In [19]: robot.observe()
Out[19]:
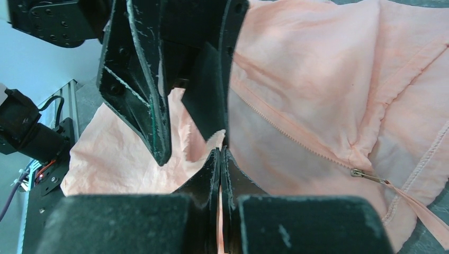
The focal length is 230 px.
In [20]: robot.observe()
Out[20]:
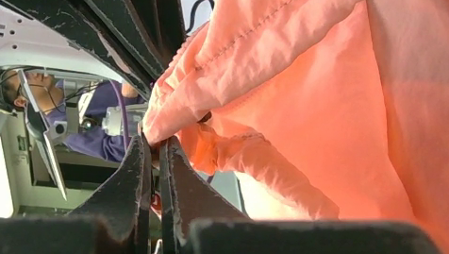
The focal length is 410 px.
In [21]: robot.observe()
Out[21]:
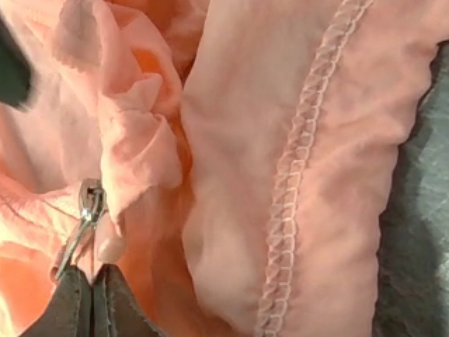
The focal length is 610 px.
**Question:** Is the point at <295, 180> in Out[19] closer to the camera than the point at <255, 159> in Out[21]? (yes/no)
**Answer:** No.

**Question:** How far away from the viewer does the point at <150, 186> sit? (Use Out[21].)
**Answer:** 4.8 in.

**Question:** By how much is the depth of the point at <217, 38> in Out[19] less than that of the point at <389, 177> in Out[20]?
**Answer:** 2.0 in.

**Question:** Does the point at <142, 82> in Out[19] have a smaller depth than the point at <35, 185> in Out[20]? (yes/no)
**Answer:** Yes.

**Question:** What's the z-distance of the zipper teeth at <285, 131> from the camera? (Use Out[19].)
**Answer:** 10.8 in.

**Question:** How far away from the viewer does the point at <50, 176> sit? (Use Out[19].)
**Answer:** 16.6 in.

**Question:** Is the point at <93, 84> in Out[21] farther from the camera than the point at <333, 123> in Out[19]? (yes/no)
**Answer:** No.

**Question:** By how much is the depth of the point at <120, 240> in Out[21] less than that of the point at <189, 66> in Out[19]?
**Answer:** 2.4 in.

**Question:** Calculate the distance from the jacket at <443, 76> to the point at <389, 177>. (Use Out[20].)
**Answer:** 2.2 in.

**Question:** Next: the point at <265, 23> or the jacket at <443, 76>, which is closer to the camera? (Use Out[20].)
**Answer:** The point at <265, 23>.

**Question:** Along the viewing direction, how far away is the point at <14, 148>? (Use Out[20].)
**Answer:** 160.8 in.

